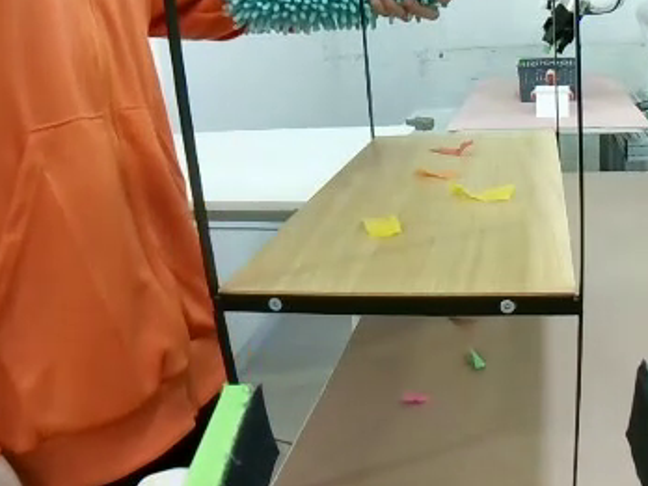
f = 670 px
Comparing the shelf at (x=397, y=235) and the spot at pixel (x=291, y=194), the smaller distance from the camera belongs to the shelf at (x=397, y=235).
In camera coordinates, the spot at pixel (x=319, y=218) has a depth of 48 centimetres.
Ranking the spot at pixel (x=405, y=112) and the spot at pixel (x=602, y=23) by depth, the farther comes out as the spot at pixel (x=405, y=112).
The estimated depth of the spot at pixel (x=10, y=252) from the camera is 49 centimetres.
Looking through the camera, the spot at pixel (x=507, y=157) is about 58 centimetres away.
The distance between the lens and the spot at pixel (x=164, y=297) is 62 centimetres.
